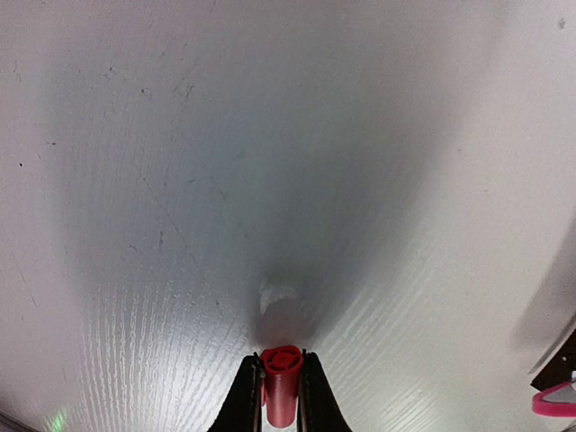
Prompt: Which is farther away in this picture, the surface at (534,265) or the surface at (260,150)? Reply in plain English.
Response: The surface at (534,265) is more distant.

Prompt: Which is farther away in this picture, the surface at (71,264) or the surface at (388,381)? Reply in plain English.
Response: The surface at (388,381) is more distant.

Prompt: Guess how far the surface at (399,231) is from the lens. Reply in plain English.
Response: Depth: 8.0 cm.

